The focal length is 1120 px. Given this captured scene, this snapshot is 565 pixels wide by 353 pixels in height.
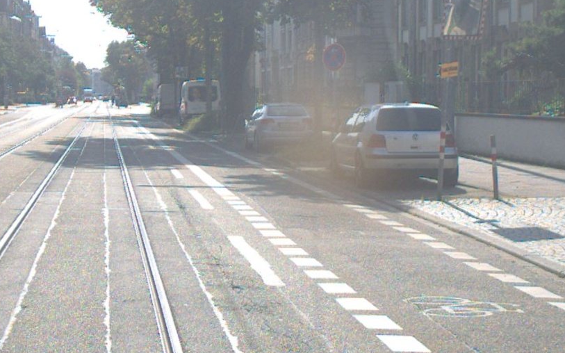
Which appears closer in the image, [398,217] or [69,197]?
[398,217]

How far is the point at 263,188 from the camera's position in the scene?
18349 millimetres

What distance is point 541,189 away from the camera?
18090 millimetres

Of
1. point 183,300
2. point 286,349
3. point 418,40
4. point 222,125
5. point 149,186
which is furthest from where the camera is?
point 418,40

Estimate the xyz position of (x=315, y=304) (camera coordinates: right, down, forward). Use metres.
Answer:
(0.24, 0.90, 8.48)

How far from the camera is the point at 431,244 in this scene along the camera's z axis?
40.3 ft

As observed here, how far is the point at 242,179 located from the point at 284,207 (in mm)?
4936

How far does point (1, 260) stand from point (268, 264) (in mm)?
2470

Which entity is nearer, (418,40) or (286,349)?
(286,349)

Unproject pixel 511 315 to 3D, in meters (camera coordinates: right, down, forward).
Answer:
(1.66, 0.96, 8.40)

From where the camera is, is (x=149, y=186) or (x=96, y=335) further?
(x=149, y=186)

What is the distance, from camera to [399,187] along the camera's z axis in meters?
18.9

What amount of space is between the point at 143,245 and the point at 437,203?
21.7ft

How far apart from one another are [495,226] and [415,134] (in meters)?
5.25

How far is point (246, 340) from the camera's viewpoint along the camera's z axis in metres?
7.11

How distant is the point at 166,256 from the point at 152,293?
1903 mm

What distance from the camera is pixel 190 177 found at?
806 inches

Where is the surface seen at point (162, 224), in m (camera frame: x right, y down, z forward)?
(-1.40, 0.53, 13.12)

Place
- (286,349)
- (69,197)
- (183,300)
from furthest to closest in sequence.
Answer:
(69,197) > (183,300) > (286,349)

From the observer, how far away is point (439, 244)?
12304mm

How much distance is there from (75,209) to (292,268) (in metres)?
5.19

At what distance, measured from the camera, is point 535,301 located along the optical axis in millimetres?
9053

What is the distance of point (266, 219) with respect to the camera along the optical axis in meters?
13.9
